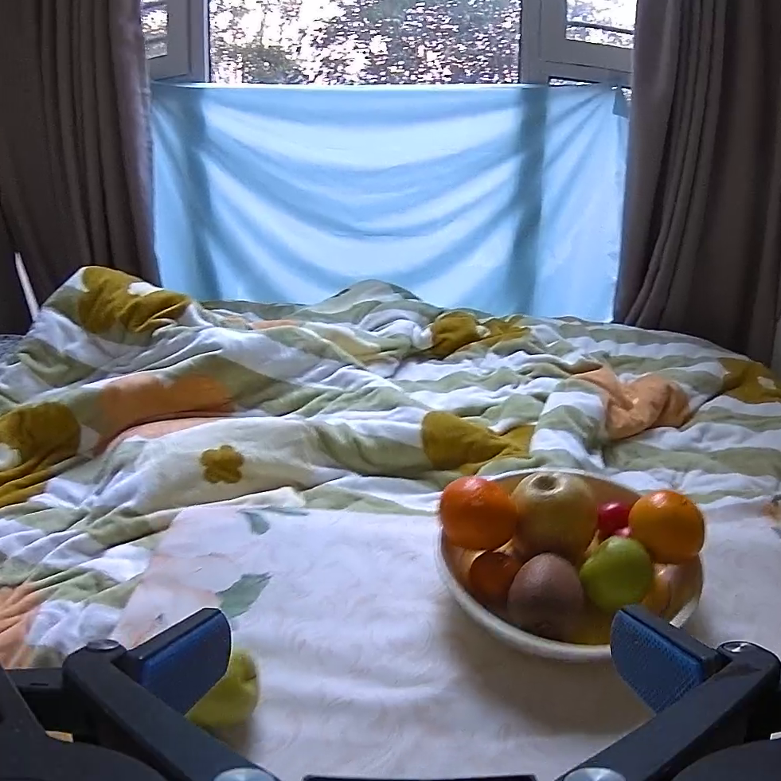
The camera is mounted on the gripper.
Suppose a fan blew on the kiwi from the side that faces away from the centre of the picture. Which way would it get pushed, left or right?
Left.
Tapping the kiwi on its left edge sends it which way, toward the centre or away from the centre of the image?
Away from the centre.
